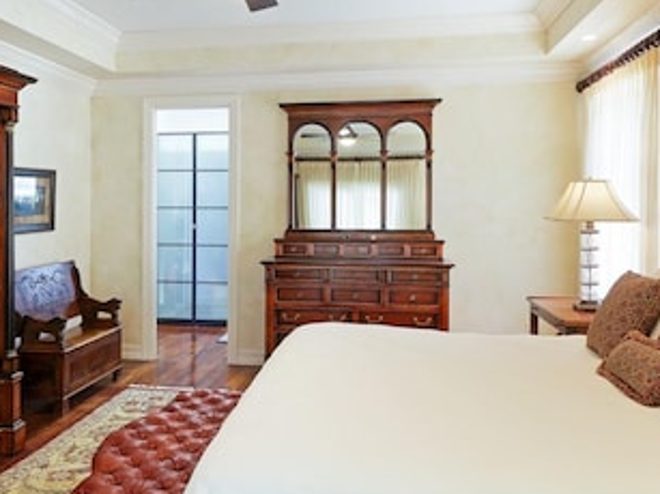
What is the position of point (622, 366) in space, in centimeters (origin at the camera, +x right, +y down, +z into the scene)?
(100, 40, 232)

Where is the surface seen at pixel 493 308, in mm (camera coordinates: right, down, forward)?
(1312, 486, 5379)

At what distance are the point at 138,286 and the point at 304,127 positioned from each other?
2057 mm

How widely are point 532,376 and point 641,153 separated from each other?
2161 millimetres

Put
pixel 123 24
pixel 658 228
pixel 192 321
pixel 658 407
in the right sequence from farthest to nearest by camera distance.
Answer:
pixel 192 321, pixel 123 24, pixel 658 228, pixel 658 407

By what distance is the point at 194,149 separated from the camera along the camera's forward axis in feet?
24.1

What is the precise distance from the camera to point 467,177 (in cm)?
532

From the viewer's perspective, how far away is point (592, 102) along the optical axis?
4.81 metres

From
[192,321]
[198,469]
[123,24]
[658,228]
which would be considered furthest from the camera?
[192,321]

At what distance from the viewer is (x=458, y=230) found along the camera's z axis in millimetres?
5352

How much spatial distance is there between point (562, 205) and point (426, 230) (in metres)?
1.48

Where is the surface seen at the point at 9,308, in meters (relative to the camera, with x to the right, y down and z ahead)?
(-1.82, 0.35, 3.53)

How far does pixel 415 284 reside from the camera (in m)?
5.01

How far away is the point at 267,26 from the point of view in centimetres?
499

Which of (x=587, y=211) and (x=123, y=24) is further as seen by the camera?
(x=123, y=24)

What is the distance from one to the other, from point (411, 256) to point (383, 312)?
52cm

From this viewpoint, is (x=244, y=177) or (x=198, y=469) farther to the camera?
(x=244, y=177)

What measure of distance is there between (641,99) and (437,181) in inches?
68.9

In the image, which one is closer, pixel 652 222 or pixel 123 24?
pixel 652 222

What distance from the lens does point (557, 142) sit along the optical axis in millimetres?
5237

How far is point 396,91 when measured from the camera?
534 centimetres

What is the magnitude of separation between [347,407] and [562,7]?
3.45m

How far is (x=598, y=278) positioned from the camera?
4625 mm
